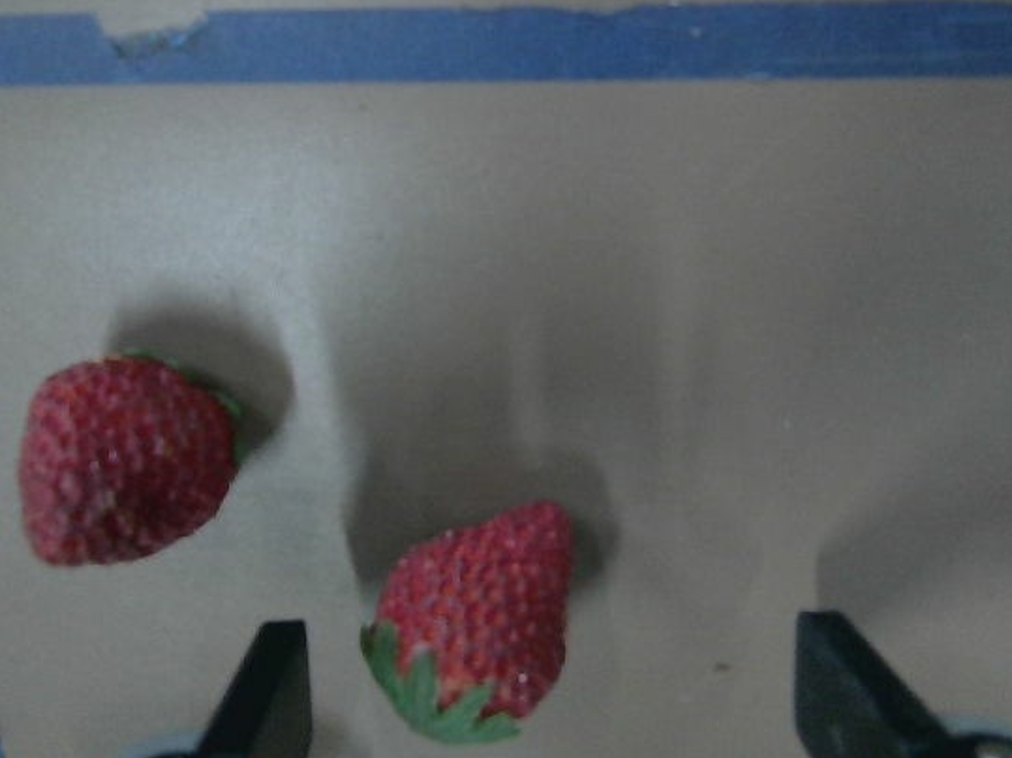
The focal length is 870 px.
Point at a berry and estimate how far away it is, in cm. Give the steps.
Location: (464, 646)
Endpoints: (376, 621), (564, 621)
Span in the image = 564 - 376 = 188 px
True span ≈ 2.9 cm
Distance = focal length × true span / span in the image = 870 × 2.9 / 188 = 13.4 cm
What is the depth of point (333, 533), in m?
0.15
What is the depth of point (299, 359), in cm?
14.1
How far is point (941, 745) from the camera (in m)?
0.11
